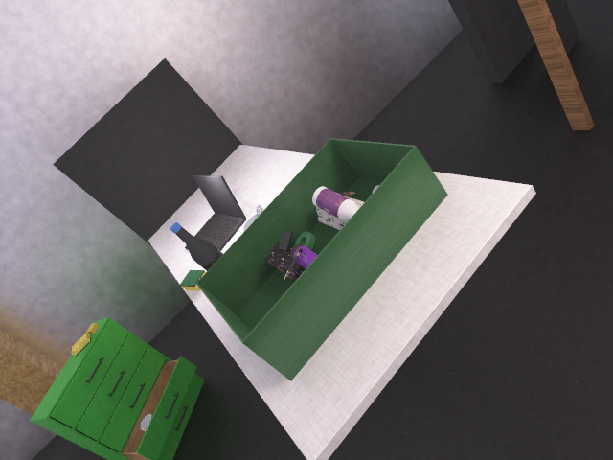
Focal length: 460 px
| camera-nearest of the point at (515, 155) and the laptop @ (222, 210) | the laptop @ (222, 210) |
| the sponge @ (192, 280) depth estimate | 5.5 feet |
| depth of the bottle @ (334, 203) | 3.8 feet |
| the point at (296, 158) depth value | 6.4 feet |
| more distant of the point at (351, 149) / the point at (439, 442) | the point at (439, 442) |
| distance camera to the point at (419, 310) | 3.2 feet |
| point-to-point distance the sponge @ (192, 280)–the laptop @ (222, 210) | 1.3 feet |
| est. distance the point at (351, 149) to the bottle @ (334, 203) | 0.9 feet |
